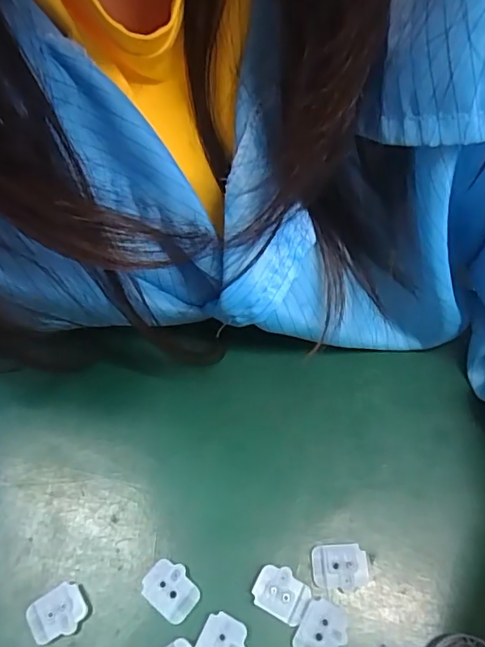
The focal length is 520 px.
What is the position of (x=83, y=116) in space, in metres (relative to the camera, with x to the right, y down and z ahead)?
(-0.055, -0.072, 0.180)

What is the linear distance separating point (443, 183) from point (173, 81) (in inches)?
4.45

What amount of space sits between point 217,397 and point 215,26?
0.152m

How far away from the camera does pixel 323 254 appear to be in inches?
8.42

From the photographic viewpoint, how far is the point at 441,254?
0.193 meters

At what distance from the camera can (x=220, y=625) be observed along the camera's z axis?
19.7cm

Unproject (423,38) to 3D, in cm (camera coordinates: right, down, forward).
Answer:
(5.0, -7.9, 14.4)

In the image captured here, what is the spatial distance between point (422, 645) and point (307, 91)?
0.657ft

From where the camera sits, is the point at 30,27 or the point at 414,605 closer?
the point at 30,27

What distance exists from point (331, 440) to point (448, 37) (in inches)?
6.32

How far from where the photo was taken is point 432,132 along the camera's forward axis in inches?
6.14

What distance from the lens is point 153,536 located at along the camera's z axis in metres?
0.221

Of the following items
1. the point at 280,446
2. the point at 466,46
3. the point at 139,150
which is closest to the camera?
the point at 466,46

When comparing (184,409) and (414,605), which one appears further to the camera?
(184,409)

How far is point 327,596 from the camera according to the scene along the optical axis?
0.200 m

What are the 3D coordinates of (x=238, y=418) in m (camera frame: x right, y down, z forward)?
(-0.002, 0.044, 0.241)

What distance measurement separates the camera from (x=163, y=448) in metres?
0.237

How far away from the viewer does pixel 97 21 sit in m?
0.173

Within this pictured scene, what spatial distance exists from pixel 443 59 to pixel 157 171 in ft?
0.331

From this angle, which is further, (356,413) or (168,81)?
(356,413)

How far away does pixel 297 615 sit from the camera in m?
0.201

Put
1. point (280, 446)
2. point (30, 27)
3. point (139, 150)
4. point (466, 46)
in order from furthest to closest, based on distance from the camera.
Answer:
point (280, 446) > point (139, 150) > point (30, 27) > point (466, 46)

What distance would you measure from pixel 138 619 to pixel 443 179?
7.87 inches
